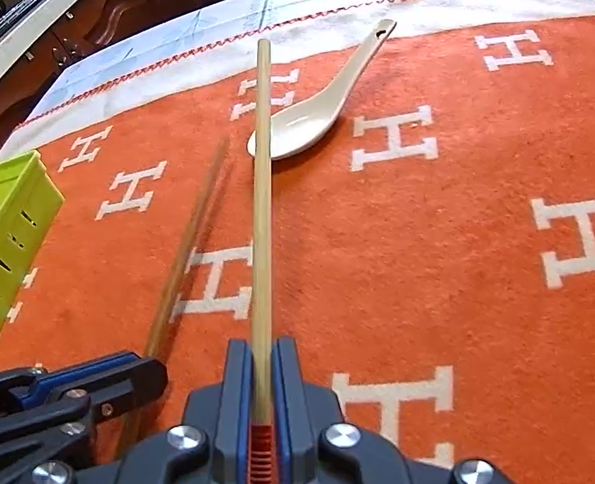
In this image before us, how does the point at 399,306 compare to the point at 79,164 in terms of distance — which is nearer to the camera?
the point at 399,306

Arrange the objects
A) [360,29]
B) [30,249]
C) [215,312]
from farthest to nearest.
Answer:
1. [360,29]
2. [30,249]
3. [215,312]

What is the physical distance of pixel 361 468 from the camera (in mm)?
71

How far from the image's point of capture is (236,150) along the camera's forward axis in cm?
26.3

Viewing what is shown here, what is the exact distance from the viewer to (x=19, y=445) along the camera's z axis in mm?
87

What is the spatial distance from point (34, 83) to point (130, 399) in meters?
0.610

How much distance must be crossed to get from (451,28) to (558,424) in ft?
0.871

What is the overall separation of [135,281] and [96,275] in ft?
0.114

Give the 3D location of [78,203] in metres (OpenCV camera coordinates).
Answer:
(-0.163, -0.029, 0.295)

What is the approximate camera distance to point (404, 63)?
26.4 centimetres

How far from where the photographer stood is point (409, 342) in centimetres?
15.9

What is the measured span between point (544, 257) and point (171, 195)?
0.210m

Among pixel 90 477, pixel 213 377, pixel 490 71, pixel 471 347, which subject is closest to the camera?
pixel 90 477

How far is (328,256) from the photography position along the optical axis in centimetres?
19.5

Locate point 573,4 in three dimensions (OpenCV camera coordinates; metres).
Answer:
(0.221, -0.182, 0.251)

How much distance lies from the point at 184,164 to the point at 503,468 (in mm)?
247

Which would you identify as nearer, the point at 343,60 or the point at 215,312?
the point at 215,312

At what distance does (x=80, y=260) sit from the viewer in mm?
254

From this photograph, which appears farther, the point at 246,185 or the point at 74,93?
the point at 74,93

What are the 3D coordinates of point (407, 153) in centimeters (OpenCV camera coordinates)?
(5.7, -4.5, 21.5)

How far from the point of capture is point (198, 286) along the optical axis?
210 millimetres

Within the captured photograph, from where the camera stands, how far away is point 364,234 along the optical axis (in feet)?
0.642

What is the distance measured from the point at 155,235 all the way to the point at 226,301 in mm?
73
